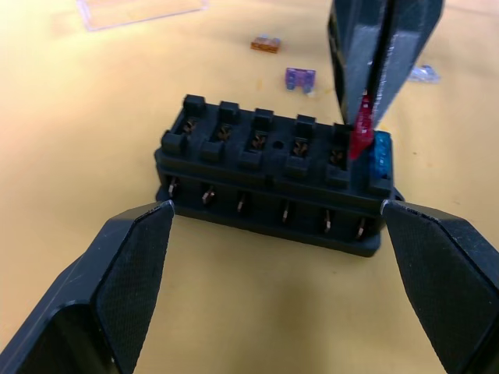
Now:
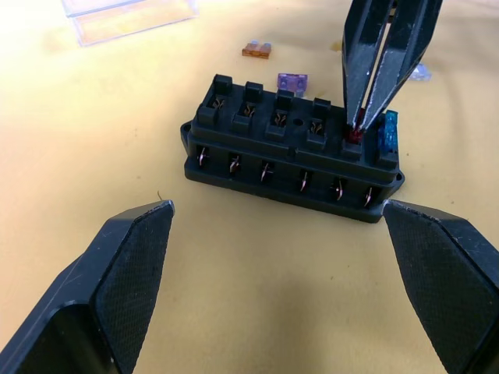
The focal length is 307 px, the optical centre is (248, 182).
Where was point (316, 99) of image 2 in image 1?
[299, 116]
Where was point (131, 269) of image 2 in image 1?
on the gripper
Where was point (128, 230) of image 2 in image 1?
on the gripper
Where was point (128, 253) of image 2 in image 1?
on the gripper
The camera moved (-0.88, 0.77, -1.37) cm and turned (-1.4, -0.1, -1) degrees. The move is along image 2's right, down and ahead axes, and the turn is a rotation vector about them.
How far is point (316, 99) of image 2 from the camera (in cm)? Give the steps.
Same point in image 1: (299, 116)
Lens distortion: small
Corrected for the turn = (299, 116) rotated by (1.4, 0.1, 1) degrees = (301, 109)
Shift in x = 301 − 316 = -15 px
Pixels from centre = 301 − 248 = 53 px
Depth = (focal length × move right − pixels from centre × move ahead) / shift = (307 × (-0.88) − 53 × (-1.37)) / (-15) = (-270.16 − (-72.61)) / (-15) = -197.55 / (-15) = 13.2 cm
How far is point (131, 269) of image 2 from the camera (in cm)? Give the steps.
Same point in image 1: it moves with the camera, so can't triangulate
Depth by eye ≈ 6.9 cm
